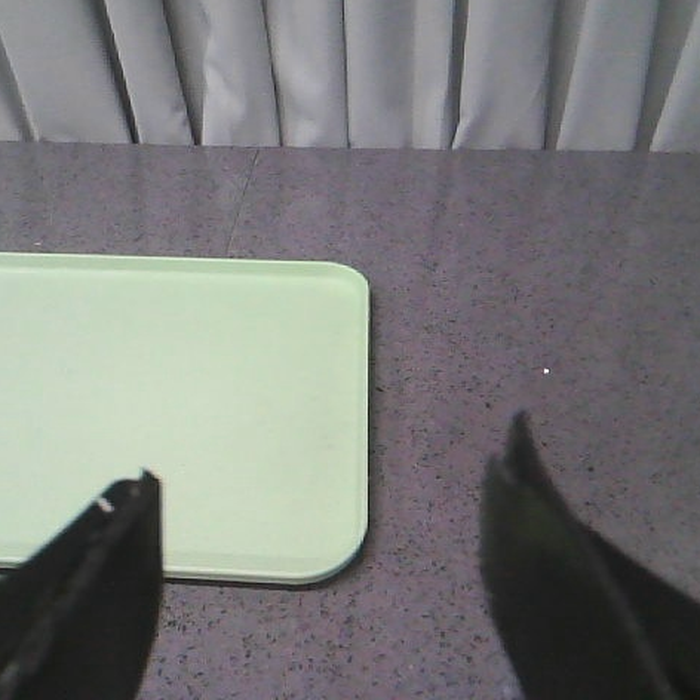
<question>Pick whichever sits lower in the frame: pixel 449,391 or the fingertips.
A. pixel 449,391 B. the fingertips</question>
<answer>B</answer>
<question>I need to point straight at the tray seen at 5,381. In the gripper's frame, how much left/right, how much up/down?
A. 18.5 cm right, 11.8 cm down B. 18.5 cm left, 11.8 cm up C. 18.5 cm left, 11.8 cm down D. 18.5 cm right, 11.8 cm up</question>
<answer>C</answer>
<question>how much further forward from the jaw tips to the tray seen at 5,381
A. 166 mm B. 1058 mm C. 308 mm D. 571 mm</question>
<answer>C</answer>
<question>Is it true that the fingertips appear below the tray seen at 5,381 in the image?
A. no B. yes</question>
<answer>B</answer>
